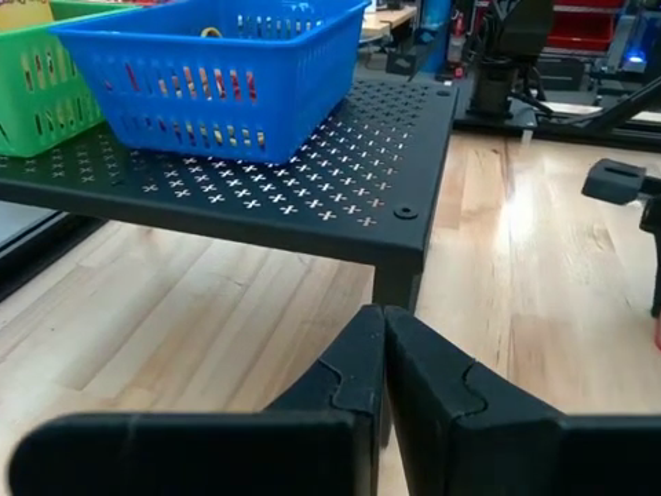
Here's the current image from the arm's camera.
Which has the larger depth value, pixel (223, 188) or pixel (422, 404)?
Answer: pixel (223, 188)
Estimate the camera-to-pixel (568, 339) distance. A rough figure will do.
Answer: about 302 millimetres
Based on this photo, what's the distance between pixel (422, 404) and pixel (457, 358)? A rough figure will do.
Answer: about 10 millimetres
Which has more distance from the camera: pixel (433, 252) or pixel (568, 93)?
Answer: pixel (568, 93)
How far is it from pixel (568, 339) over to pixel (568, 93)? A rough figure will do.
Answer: about 3805 millimetres
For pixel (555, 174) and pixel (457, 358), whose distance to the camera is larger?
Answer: pixel (555, 174)
